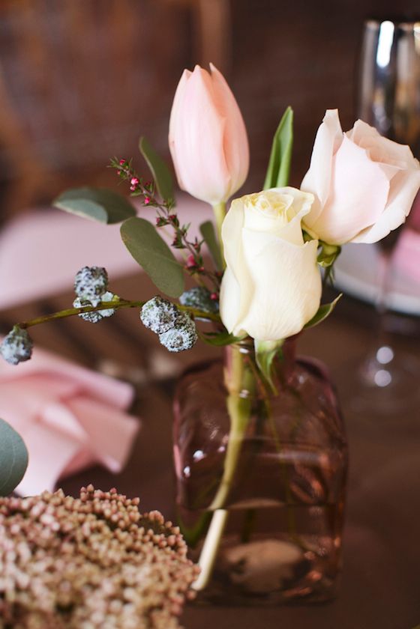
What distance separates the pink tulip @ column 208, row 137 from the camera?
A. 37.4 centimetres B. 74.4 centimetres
A. 37.4 centimetres
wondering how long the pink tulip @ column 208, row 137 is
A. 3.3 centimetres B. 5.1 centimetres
B. 5.1 centimetres
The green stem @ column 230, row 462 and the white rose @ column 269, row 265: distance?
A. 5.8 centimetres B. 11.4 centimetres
B. 11.4 centimetres
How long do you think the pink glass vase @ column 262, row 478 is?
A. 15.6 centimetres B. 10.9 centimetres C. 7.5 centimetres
B. 10.9 centimetres
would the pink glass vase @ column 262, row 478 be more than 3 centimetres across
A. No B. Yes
B. Yes
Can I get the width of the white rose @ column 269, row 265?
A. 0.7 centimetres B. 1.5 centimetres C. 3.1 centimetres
C. 3.1 centimetres
